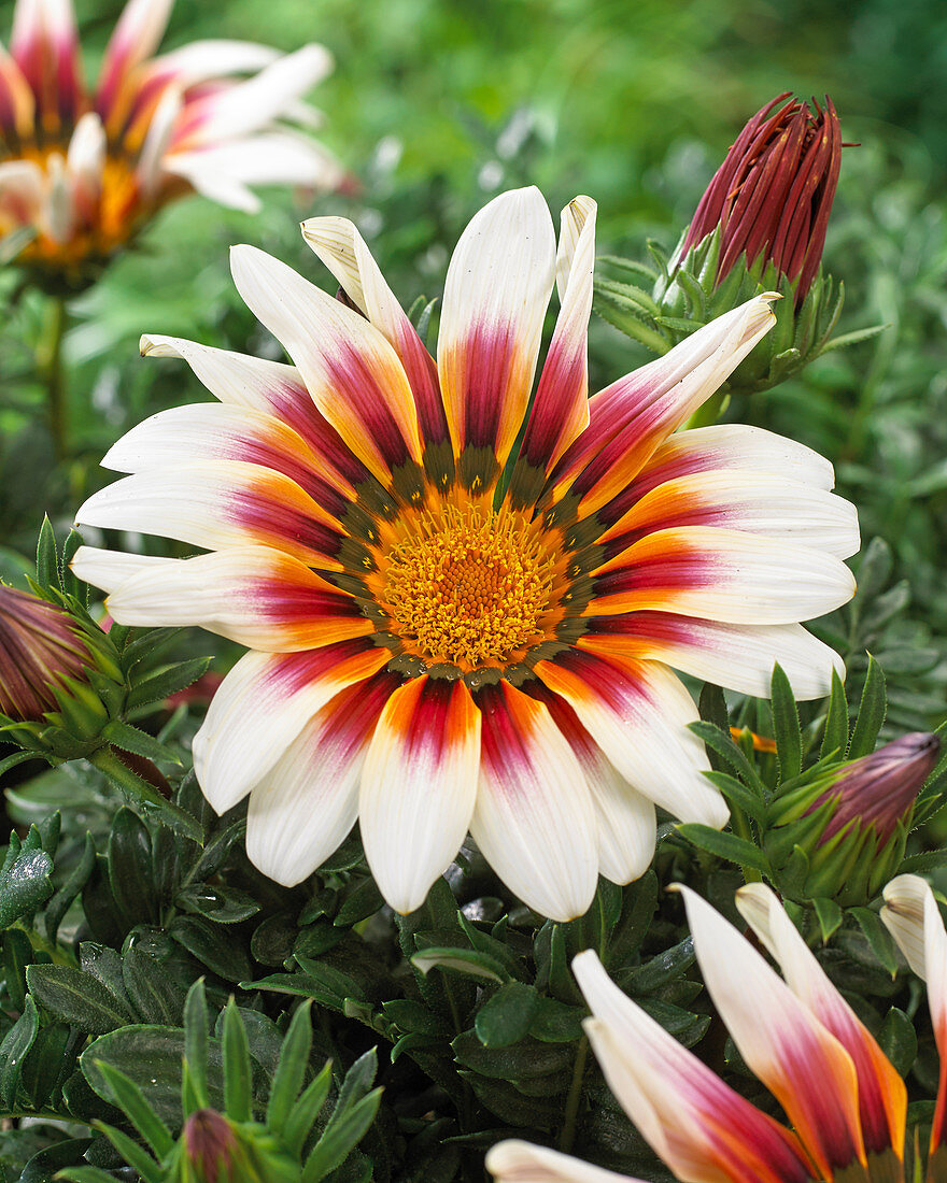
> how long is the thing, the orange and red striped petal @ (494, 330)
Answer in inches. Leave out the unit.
1.3
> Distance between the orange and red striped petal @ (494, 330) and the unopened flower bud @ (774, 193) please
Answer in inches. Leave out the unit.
1.3
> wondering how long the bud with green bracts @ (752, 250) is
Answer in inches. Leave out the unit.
1.4
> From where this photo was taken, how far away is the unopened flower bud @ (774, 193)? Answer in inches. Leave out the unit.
7.2
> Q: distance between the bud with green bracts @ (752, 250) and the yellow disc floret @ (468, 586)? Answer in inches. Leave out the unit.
1.9
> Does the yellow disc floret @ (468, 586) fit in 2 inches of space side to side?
Yes.
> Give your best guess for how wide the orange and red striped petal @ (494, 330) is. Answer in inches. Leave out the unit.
0.4
